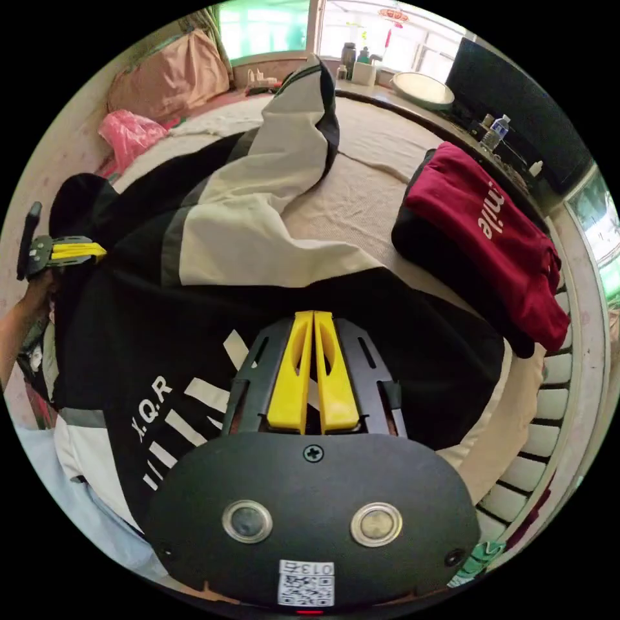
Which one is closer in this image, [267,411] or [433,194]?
[267,411]

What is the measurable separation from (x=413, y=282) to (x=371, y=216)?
0.10m

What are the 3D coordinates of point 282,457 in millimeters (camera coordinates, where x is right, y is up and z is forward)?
(-8, -41, 43)

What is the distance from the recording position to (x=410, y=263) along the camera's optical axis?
7.83 inches

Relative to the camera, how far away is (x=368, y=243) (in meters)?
0.20

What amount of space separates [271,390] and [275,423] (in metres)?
0.01

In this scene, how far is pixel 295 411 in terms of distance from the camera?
62 mm

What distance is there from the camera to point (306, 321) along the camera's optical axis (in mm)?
110

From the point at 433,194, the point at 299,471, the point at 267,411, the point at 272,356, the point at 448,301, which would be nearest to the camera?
the point at 299,471

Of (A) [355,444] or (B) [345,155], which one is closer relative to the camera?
(A) [355,444]

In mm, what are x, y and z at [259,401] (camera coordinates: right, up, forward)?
(-21, -34, 65)

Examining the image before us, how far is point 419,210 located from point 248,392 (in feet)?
0.67

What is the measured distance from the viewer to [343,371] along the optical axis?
0.08 metres

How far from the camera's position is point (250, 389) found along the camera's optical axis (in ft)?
0.23

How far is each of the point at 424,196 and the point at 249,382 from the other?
21.6 centimetres

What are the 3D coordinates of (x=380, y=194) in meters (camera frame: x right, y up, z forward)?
(0.102, 0.179, 0.223)

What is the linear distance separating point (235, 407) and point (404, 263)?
0.22 m

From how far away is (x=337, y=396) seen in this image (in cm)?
6.7

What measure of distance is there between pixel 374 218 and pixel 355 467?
0.828ft

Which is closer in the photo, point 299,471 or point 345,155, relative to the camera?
point 299,471

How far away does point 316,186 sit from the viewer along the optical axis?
22.3 cm

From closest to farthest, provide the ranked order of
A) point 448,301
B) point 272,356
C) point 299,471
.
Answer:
point 299,471, point 272,356, point 448,301

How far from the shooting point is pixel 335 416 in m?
0.06
